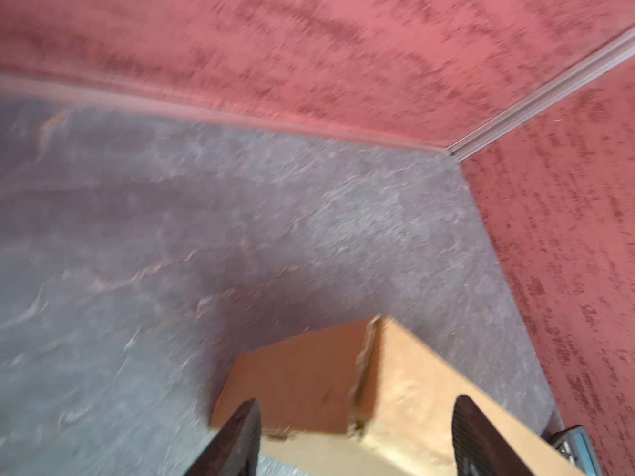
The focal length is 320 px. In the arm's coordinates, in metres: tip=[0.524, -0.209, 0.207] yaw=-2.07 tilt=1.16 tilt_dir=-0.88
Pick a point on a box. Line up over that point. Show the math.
Box: pixel (298, 379)
Spot straight below the gripper: (167, 435)
Gap right in the picture ≈ 0.032 m
Gap up in the picture ≈ 0.022 m
Picture right, in the arm's axes = (cos(yaw), sin(yaw)) = (cos(-2.07), sin(-2.07)) = (-0.479, -0.878)
Picture up, in the arm's axes = (-sin(yaw), cos(yaw)) = (0.878, -0.479)
Move = gap right × picture right + gap up × picture up = 0.032 × (-0.479, -0.878) + 0.022 × (0.878, -0.479) = (0.004, -0.039) m
Goal = tip + move = (0.524, -0.209) + (0.004, -0.039) = (0.528, -0.248) m
Distance to move = √(0.004² + (-0.039)²) = 0.039 m
Lined up before moving (within 0.02 m)? 0.039 ≥ 0.02, so no
